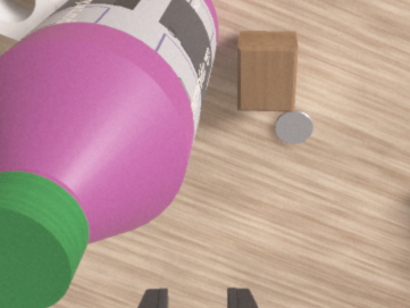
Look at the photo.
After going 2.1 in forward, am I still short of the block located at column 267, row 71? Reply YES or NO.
YES.
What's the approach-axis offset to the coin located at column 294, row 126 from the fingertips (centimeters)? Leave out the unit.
15.0
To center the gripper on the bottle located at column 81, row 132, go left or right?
left
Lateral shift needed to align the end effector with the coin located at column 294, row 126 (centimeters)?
4.9 right
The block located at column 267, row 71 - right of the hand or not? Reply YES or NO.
YES.
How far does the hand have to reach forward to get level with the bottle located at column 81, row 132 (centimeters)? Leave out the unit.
2.4
